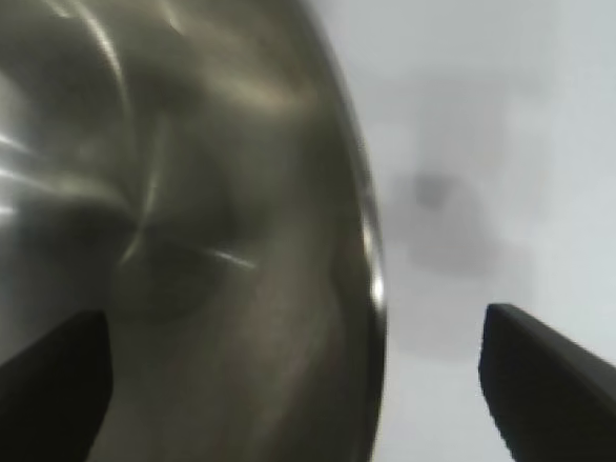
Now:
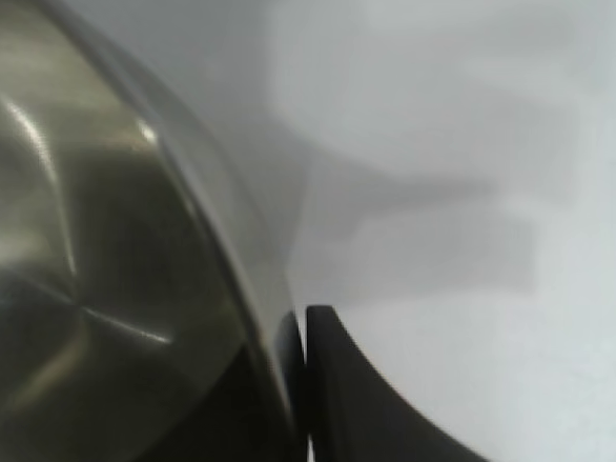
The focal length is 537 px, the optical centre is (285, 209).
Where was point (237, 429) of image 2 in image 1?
on the gripper
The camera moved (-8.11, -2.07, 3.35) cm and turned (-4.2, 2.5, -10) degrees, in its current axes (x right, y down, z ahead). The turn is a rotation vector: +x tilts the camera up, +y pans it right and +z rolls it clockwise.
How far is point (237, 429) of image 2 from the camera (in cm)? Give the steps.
Same point in image 1: it moves with the camera, so can't triangulate
Depth by eye ≈ 7.3 cm
